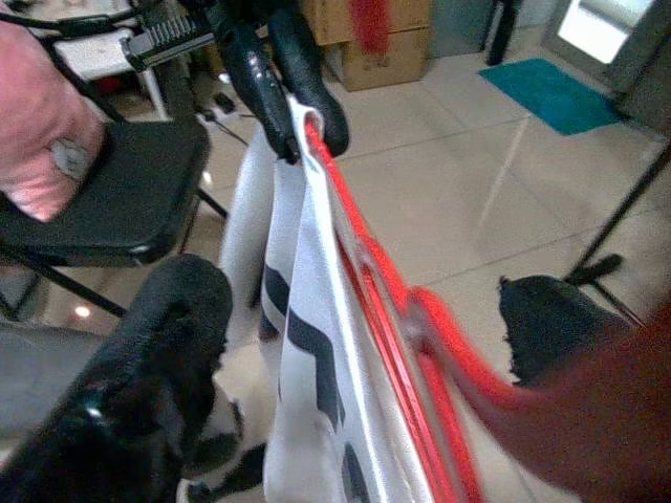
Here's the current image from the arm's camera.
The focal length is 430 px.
**Give the 3D distance separating the spot at pixel (380, 257) and the spot at pixel (36, 186). Use m. Leave out the unit.**
0.858

**what depth is the spot at pixel (380, 257) at
Use m. Leave out the unit.**
0.124

**Where along the depth axis is the spot at pixel (560, 216), counting from the camera? Use m. Leave out the unit.**
1.221

**Less than 0.03 metres from the camera: is that where the spot at pixel (442, 362) is? Write 1 for yes and 0 for no.**
0

**From where this photo was taken, how far away is the spot at pixel (609, 285)? Use m. Leave out the unit.**
1.070

**Taking 0.4 metres as the threshold, is the spot at pixel (185, 204) beyond it from the camera? Write 1 for yes and 0 for no.**
1

**Distance, the spot at pixel (81, 97) to the spot at pixel (560, 216)? Use m. Leave out the unit.**
1.252

